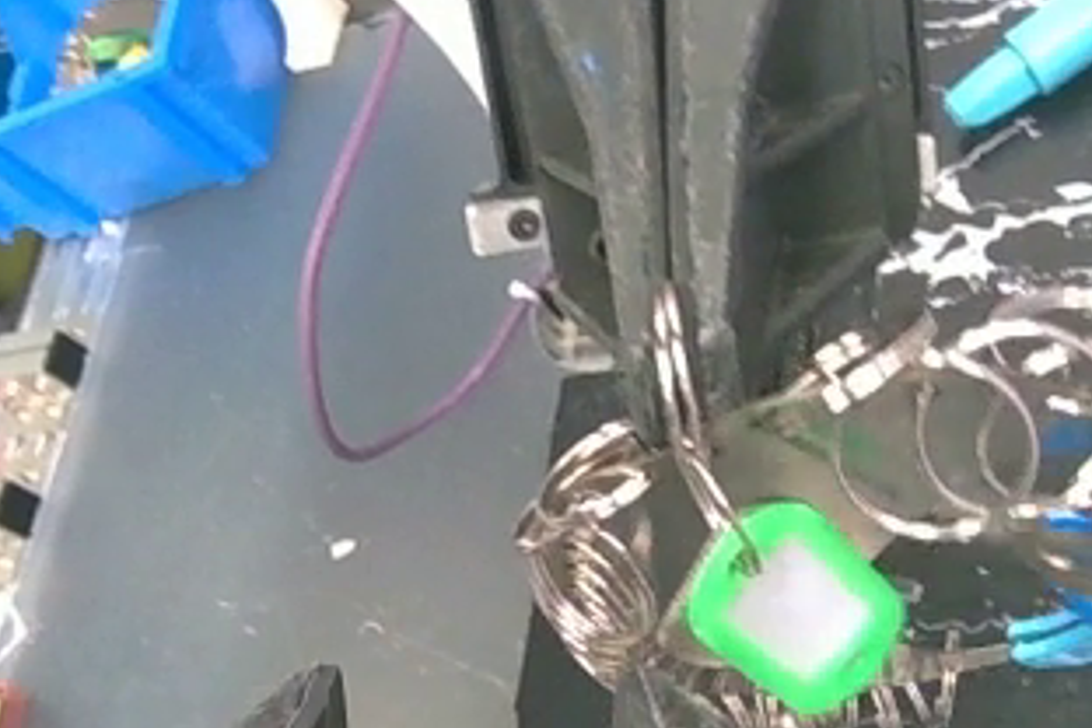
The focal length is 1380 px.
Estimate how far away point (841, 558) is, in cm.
15.7
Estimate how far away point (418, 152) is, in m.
0.821
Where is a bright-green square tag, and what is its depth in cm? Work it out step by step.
Position in the image: (789, 617)
Endpoints: (715, 537), (866, 688)
Size in pixels = √((866 − 715)² + (688 − 537)²) = 214 px
Physical size ≈ 2.4 cm
Distance = focal length × physical size / size in pixels = 1380 × 2.4 / 214 = 15.5 cm
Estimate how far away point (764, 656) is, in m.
0.158
